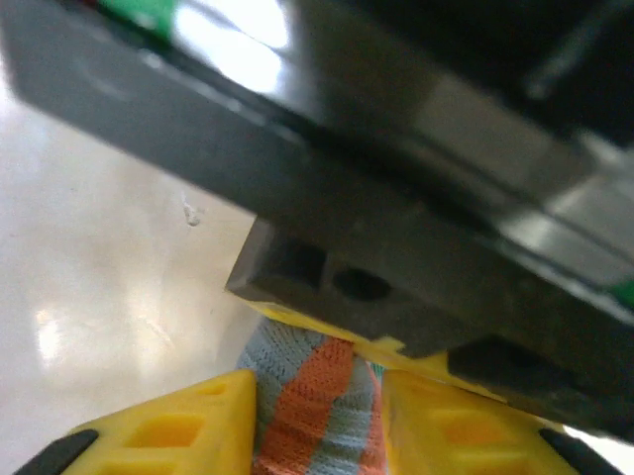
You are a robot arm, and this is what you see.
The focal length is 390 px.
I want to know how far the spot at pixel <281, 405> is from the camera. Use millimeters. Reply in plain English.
It's 89mm away.

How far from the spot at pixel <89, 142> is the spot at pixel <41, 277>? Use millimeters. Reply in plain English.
I'd say 33mm.

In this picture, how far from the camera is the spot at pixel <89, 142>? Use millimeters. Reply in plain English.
Roughly 91mm.

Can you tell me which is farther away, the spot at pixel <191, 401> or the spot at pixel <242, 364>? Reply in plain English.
The spot at pixel <242, 364> is the farther one.

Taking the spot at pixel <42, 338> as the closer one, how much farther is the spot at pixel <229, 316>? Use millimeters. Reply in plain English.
It's 28mm deeper.

